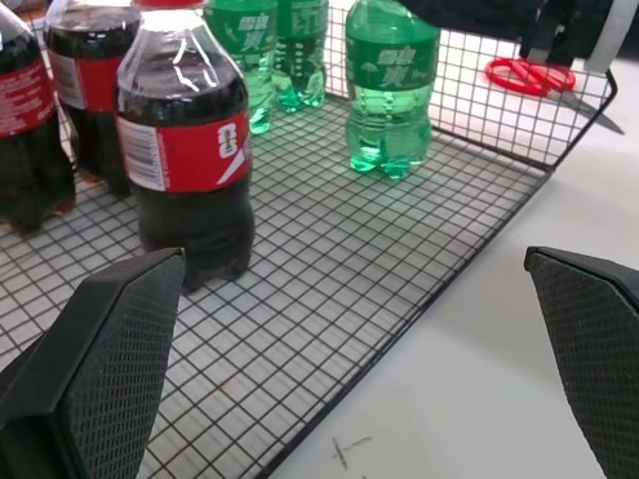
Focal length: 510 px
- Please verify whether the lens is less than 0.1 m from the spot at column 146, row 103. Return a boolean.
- false
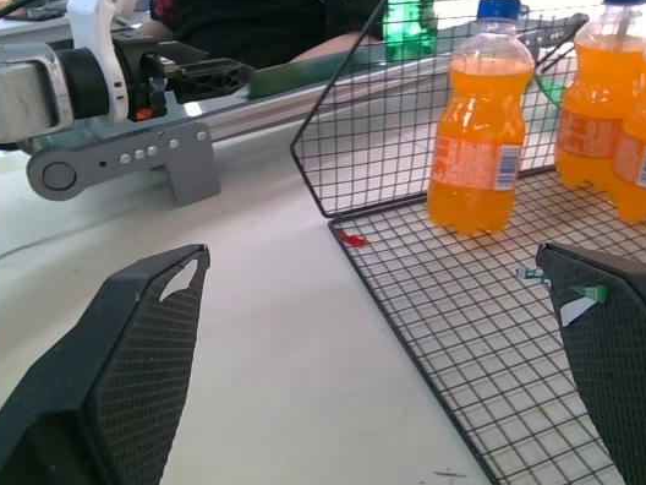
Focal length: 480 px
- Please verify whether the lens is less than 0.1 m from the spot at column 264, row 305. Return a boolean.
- false
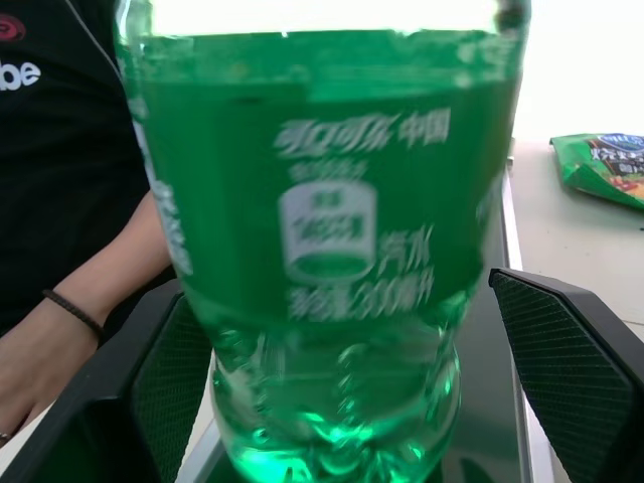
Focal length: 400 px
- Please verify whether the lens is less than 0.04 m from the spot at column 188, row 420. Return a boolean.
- false
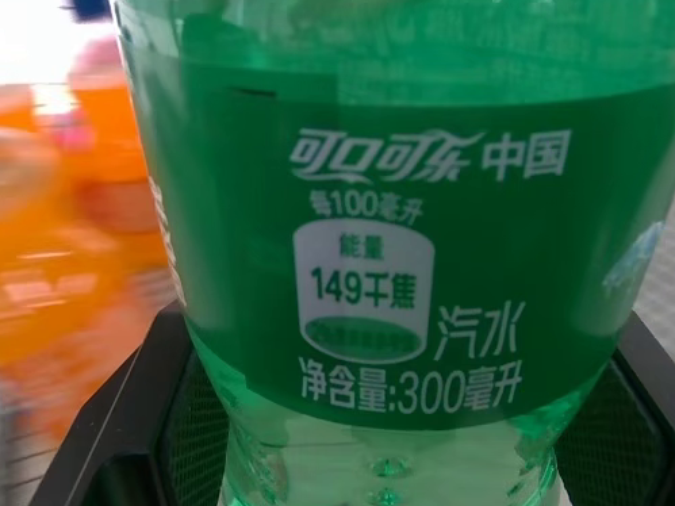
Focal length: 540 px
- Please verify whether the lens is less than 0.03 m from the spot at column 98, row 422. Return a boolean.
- false
